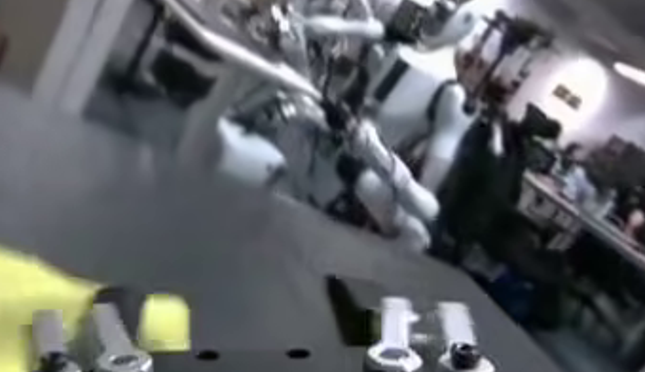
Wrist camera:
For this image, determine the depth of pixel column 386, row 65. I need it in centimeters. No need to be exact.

223 cm

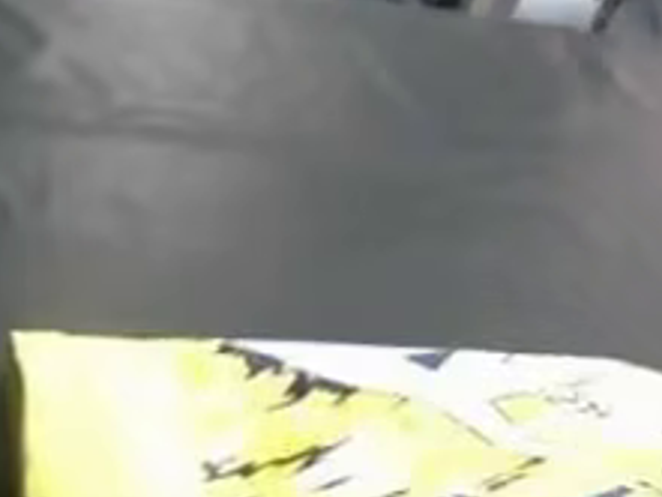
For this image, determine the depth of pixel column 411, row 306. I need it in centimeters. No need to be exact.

40 cm

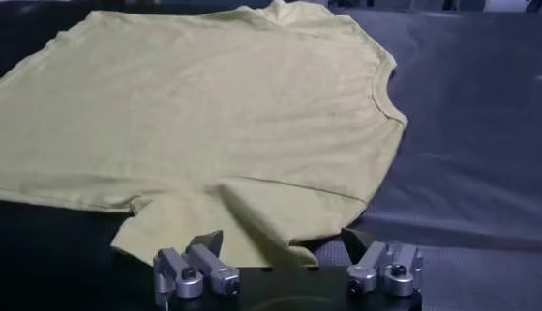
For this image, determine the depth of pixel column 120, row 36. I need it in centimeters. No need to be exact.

56 cm

